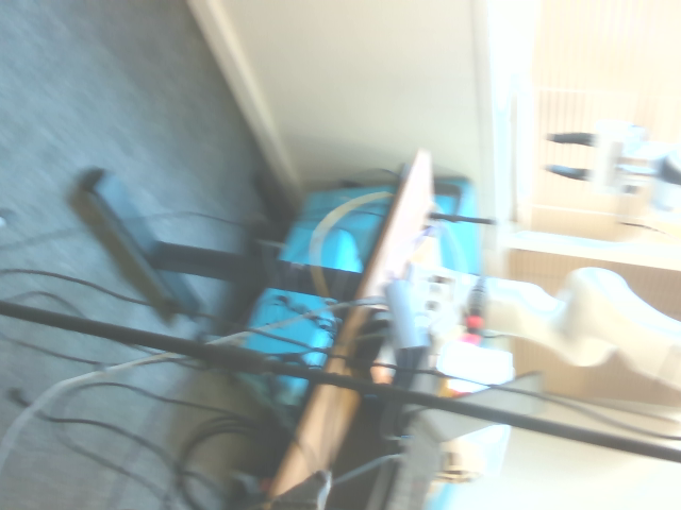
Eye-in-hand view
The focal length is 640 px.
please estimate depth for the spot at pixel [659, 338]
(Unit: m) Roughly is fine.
Approx. 1.37 meters.
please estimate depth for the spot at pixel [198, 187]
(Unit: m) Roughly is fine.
Approx. 2.27 meters.
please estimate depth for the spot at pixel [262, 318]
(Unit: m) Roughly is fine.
Approx. 2.00 meters.
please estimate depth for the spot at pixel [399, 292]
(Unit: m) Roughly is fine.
Approx. 1.15 meters.
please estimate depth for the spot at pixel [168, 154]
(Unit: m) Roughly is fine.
Approx. 2.07 meters.
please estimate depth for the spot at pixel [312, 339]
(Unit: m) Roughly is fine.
Approx. 1.78 meters.
